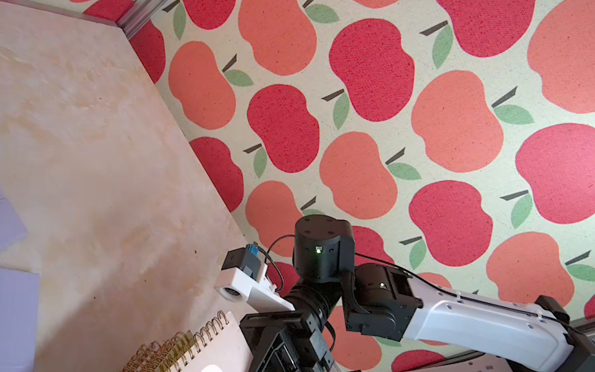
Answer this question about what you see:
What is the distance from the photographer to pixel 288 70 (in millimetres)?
738

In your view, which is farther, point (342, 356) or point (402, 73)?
point (342, 356)

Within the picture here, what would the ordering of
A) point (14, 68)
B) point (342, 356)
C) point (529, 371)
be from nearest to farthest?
point (14, 68) → point (529, 371) → point (342, 356)

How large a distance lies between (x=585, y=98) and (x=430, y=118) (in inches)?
9.50

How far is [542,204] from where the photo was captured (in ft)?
2.493

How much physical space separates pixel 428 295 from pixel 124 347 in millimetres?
342

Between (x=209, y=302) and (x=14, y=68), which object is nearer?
(x=14, y=68)

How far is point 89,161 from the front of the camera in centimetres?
42.2

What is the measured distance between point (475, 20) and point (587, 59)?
0.620 feet

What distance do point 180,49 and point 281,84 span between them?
0.244 m

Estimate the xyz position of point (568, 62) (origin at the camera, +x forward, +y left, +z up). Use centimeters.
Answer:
(69.3, -45.3, 19.6)

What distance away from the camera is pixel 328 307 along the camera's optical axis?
0.389m

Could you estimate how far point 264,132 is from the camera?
77.5cm

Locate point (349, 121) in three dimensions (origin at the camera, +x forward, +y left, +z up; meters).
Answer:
(0.751, -0.099, 0.125)

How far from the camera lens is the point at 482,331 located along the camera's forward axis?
16.44 inches

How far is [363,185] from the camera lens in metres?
0.782

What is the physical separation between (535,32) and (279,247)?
614 mm

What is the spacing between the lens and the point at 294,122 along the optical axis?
2.503ft

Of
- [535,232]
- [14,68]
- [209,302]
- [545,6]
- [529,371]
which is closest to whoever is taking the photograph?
[14,68]

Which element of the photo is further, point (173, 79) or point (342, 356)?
point (342, 356)

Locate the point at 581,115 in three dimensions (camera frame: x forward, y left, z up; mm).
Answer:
(712, -488, 114)

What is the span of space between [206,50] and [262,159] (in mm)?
257

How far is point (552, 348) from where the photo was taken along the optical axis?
431 mm
